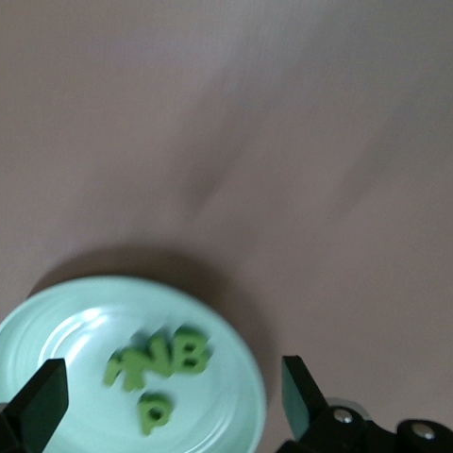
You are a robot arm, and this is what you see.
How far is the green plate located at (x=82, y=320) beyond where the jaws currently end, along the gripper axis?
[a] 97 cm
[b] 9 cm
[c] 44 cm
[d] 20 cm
b
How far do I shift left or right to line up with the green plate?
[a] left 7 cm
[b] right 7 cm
a
